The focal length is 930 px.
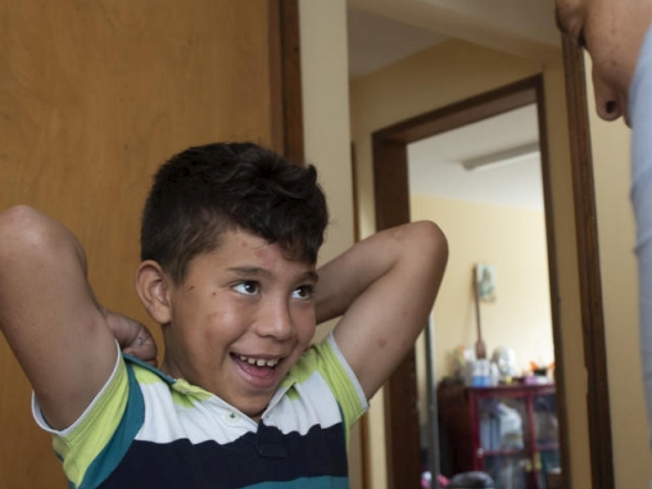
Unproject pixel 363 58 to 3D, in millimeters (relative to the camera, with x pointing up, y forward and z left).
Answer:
(870, 4339, -178)

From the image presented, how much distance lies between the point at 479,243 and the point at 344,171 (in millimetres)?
5013

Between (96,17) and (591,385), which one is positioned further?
(96,17)

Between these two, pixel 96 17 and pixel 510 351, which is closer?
pixel 96 17

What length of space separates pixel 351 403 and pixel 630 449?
0.74 m

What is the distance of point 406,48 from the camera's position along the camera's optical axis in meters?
4.23

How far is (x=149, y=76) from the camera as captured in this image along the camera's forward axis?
7.95 ft

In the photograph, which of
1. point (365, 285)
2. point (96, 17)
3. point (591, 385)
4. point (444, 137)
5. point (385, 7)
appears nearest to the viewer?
point (365, 285)

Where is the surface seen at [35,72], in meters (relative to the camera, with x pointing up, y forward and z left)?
(0.39, 2.22, 0.66)

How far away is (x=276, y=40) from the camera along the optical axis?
2.74 metres

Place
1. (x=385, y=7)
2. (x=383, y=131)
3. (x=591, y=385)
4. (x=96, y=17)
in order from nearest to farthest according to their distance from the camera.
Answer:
(x=591, y=385), (x=96, y=17), (x=385, y=7), (x=383, y=131)

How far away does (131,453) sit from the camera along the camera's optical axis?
1171 mm

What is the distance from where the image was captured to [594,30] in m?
0.71

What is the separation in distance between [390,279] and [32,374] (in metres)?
0.59

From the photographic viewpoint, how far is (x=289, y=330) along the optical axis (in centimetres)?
125

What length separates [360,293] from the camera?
61.4 inches

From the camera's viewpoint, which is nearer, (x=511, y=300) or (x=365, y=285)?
(x=365, y=285)

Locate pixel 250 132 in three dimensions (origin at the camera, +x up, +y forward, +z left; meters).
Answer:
(0.31, 2.60, 0.20)

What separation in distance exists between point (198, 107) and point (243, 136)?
0.50 ft

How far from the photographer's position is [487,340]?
761cm

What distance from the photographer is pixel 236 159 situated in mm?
1356

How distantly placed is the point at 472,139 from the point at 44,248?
504 centimetres

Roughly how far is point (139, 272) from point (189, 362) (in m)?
0.15
